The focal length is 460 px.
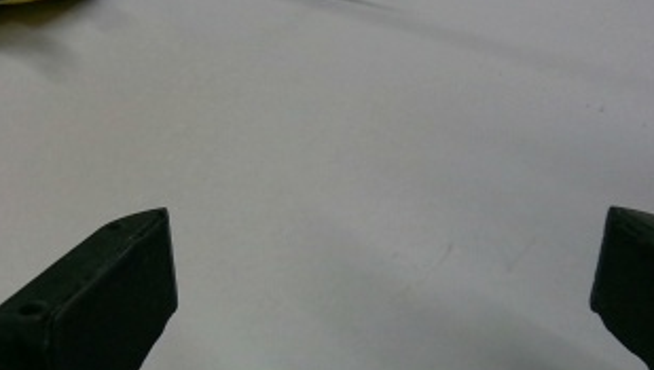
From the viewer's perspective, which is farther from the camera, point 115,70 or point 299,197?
point 115,70

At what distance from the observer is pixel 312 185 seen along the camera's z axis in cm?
17.4

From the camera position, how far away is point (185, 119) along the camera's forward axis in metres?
0.218

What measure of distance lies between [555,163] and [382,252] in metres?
0.067

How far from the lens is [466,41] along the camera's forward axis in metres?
0.208

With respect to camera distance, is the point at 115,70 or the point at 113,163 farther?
the point at 115,70

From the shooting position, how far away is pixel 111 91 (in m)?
0.248

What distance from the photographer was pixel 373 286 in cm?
14.2

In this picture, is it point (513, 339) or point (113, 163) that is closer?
point (513, 339)

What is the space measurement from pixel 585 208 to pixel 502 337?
5.1 centimetres

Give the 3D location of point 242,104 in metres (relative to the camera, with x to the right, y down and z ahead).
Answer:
(-0.039, -0.037, 0.215)

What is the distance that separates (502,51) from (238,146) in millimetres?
121

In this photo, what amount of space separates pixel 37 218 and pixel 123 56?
0.115 meters

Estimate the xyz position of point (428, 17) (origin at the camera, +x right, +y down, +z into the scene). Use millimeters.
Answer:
(50, -82, 225)

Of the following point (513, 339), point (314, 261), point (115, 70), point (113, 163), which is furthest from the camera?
point (115, 70)

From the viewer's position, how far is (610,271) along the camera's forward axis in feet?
0.278

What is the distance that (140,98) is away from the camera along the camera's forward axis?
0.238 meters

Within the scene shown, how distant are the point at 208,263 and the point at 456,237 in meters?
0.085

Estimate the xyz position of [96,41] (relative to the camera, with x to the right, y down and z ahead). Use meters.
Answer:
(-0.143, -0.089, 0.290)

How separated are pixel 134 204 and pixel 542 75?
0.174 m

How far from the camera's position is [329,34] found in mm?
236

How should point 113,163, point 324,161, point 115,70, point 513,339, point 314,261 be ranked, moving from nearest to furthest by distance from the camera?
point 513,339 < point 314,261 < point 324,161 < point 113,163 < point 115,70

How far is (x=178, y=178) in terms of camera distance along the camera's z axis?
7.61 inches
